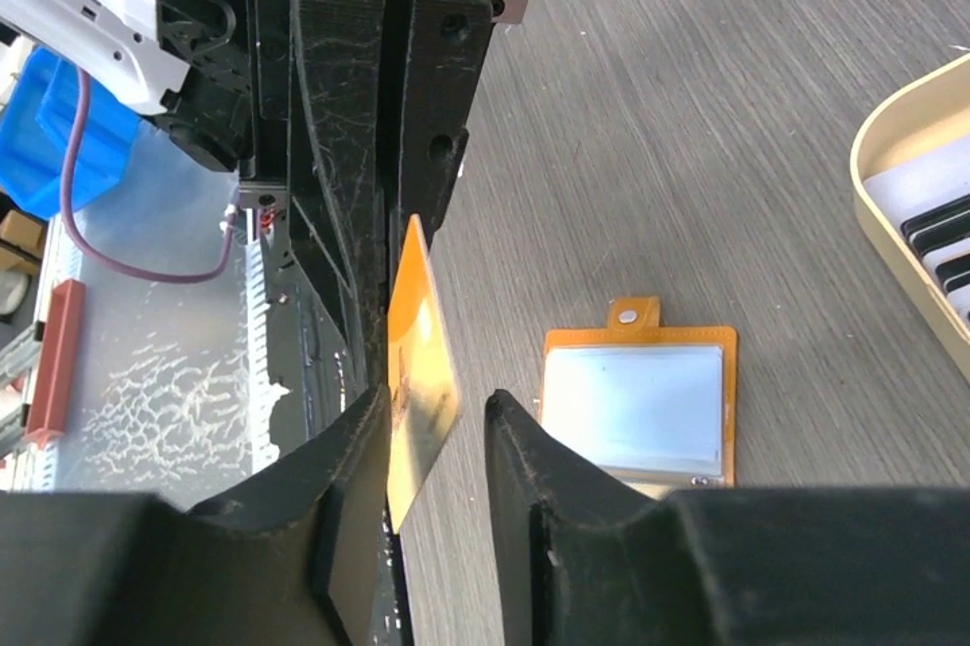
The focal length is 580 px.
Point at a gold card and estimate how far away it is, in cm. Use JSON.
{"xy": [422, 373], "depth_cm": 13.6}
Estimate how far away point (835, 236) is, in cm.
27.9
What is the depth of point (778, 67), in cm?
31.9
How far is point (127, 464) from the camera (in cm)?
57.2
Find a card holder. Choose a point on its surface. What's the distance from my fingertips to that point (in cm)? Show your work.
Where the fingertips would meet: pixel (433, 401), depth ~ 14.9 cm
Card holder: pixel (640, 377), depth ~ 30.5 cm
Forward = object depth - fingertip depth = 30.5 - 14.9 = 15.6 cm
Right of the fingertips ~ 10.5 cm
Down from the fingertips ~ 0.7 cm
Distance = sqrt(forward**2 + right**2 + down**2) = sqrt(15.6**2 + 10.5**2 + 0.7**2) = 18.8 cm
